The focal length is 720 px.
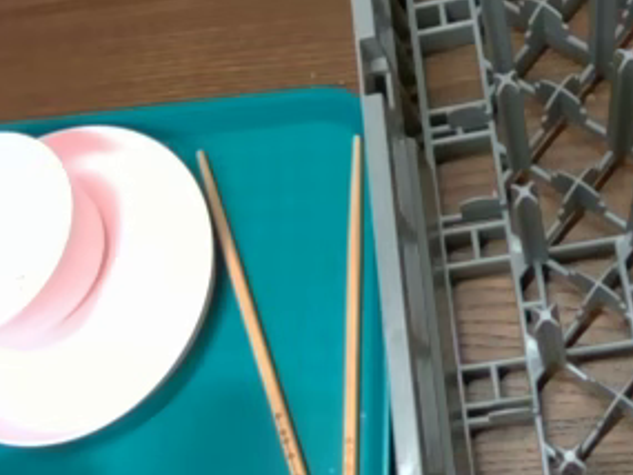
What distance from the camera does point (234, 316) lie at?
16.11 inches

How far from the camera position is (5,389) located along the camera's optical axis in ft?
1.429

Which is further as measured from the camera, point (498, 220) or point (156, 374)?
point (156, 374)

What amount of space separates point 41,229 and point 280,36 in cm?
18.7

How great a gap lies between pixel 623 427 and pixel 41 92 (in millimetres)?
424

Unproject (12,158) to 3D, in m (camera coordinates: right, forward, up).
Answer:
(-0.167, 0.443, 0.043)

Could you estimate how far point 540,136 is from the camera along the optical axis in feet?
1.225

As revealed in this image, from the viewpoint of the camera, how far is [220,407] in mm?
393

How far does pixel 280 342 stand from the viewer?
15.49 inches

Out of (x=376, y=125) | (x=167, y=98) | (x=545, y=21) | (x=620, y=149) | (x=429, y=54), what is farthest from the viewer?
(x=167, y=98)

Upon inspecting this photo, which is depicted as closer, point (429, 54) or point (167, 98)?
point (429, 54)

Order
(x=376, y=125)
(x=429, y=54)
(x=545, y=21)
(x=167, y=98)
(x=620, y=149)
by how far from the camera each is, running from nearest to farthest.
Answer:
(x=376, y=125) < (x=620, y=149) < (x=545, y=21) < (x=429, y=54) < (x=167, y=98)

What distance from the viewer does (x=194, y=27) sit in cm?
49.7

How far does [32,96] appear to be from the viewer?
52.2 centimetres

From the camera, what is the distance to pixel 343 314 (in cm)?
38.6

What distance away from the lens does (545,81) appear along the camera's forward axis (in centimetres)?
36.0

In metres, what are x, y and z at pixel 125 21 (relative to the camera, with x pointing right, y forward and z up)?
(-0.123, 0.520, 0.144)

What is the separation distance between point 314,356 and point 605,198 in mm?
173

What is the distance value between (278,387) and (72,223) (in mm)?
140

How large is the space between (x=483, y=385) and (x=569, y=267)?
2.90 inches

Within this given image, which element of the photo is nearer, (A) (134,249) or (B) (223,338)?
(B) (223,338)

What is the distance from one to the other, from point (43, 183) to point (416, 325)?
0.258 metres

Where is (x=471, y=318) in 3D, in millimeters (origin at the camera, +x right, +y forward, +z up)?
(80, 363, -42)
